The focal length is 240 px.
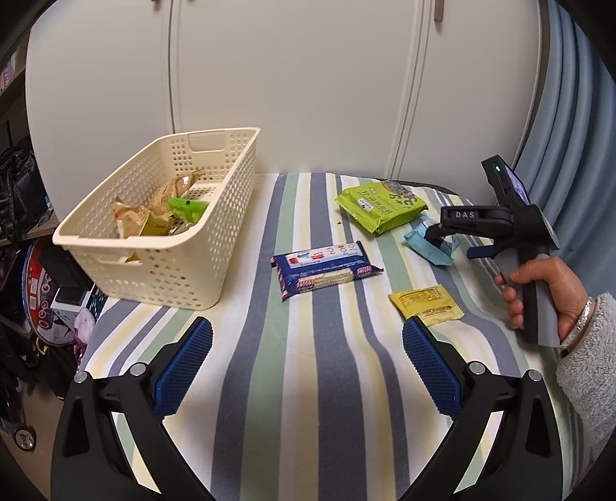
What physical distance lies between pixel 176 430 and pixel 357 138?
19.49 inches

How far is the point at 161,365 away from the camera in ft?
0.223

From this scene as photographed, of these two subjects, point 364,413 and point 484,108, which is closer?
point 364,413

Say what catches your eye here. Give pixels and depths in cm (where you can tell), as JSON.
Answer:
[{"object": "dark blue biscuit pack", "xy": [325, 267], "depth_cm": 25.2}, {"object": "blue curtain", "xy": [578, 115]}, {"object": "small yellow packet", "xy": [425, 303], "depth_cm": 23.5}, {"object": "cream perforated basket", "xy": [216, 246], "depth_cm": 20.4}, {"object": "green seaweed bag", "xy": [380, 205], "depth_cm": 32.8}]

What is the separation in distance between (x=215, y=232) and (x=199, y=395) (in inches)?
5.23

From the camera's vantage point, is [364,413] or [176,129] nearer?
[364,413]

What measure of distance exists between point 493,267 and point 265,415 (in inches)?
15.38

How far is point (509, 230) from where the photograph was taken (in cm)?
17.5

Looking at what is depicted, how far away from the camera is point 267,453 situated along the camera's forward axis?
0.339ft

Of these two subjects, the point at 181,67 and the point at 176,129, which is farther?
the point at 176,129

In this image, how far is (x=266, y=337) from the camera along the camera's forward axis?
19.4 centimetres

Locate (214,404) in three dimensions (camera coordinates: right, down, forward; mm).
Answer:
(-59, 97, 123)

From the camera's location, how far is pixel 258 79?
31.6cm

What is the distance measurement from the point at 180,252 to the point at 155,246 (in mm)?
19

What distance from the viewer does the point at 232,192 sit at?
23.6 cm

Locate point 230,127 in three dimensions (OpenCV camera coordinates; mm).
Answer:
(-134, -226, 369)

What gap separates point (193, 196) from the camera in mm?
369

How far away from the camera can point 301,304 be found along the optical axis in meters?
0.239
